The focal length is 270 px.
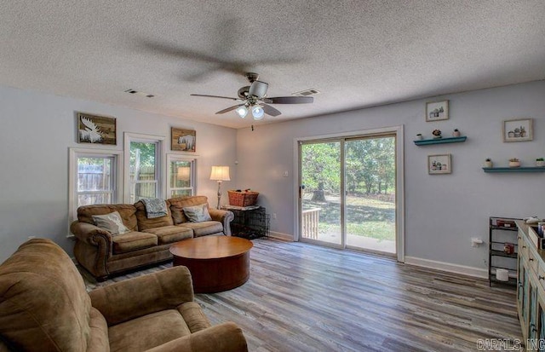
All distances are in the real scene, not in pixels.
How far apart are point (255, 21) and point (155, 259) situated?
343 centimetres

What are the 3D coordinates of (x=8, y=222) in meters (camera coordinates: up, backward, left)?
(-0.60, -3.55, 3.45)

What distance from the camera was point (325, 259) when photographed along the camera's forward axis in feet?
14.0

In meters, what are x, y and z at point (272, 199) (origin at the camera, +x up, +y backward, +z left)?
(-0.51, -5.85, -0.01)

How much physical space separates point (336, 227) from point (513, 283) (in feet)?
8.08

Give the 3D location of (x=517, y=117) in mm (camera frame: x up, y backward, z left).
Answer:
(721, -3324, -3006)

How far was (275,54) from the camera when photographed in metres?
2.58

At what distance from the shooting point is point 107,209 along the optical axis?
13.5 feet

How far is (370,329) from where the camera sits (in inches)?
94.0

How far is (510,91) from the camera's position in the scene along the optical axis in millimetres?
3365

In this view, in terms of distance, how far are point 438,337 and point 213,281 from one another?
88.5 inches

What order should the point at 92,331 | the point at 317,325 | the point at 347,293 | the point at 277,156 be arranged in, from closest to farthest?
the point at 92,331 < the point at 317,325 < the point at 347,293 < the point at 277,156

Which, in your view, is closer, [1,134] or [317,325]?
[317,325]

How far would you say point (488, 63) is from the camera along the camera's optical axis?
2.74 m

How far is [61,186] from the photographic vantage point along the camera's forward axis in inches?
156

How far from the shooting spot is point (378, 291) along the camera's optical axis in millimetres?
3143

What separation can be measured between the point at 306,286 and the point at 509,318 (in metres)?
1.95

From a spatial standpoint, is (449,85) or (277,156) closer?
(449,85)

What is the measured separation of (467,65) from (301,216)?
11.9ft

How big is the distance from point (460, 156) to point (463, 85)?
0.93 metres

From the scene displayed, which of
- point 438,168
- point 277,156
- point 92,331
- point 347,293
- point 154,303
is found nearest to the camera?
point 92,331

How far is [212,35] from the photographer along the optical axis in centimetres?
223

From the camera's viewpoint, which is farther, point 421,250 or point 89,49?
point 421,250
